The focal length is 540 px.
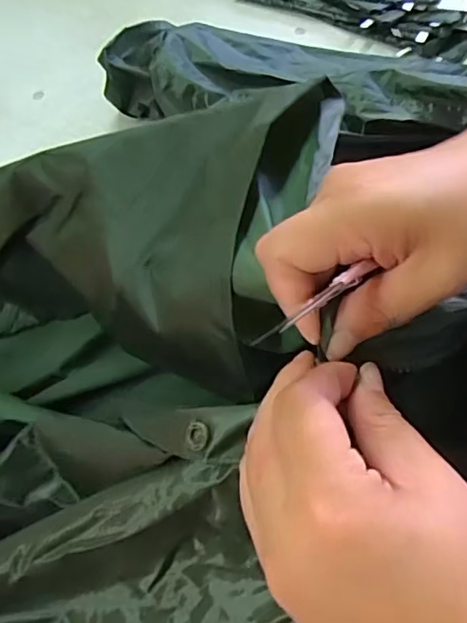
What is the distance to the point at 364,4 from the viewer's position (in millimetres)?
615

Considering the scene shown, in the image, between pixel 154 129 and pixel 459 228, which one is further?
pixel 154 129

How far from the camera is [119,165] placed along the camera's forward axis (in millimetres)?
356

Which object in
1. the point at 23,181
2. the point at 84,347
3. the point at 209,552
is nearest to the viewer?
the point at 209,552

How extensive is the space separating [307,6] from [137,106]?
0.275m

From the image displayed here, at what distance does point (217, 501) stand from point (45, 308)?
30.8 cm

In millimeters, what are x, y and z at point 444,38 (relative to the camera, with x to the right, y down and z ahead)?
(250, -326, 581)

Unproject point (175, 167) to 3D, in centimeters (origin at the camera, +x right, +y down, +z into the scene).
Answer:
(-3.5, -9.0, 33.3)

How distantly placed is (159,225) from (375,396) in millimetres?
182

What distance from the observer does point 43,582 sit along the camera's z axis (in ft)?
0.995

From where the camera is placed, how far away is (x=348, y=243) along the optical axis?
193 millimetres

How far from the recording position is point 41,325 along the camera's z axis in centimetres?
52.1

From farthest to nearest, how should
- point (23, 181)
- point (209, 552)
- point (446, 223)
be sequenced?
point (23, 181), point (209, 552), point (446, 223)

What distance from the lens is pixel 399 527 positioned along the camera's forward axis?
0.159 meters

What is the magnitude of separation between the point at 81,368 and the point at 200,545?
23.2cm

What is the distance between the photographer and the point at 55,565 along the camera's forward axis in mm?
296

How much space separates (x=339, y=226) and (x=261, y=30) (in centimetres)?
57.6

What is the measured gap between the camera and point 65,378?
18.84 inches

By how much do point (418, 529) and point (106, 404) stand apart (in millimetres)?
347

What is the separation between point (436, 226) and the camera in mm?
191

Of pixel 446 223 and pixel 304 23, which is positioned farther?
pixel 304 23

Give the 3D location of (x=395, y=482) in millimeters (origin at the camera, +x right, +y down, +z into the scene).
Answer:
(54, 55, 183)

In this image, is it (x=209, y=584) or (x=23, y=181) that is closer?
(x=209, y=584)
